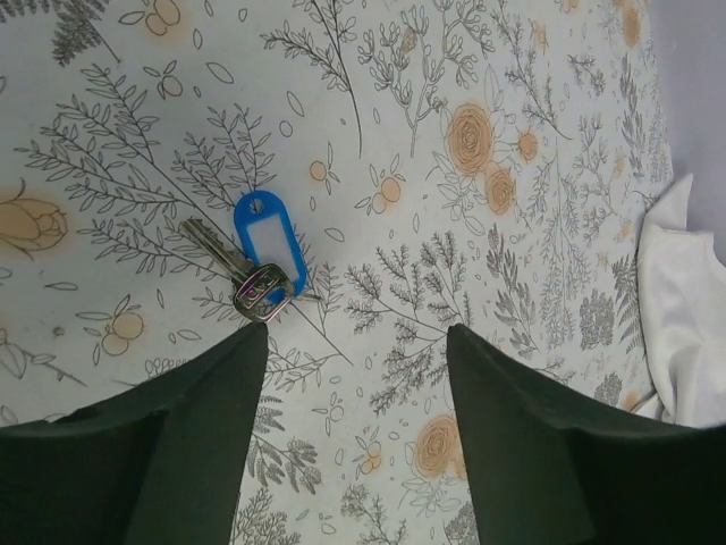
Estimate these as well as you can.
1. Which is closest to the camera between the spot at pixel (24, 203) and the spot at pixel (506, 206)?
spot at pixel (24, 203)
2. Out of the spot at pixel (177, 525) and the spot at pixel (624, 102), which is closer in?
spot at pixel (177, 525)
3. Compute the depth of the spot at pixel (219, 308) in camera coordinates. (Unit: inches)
6.9
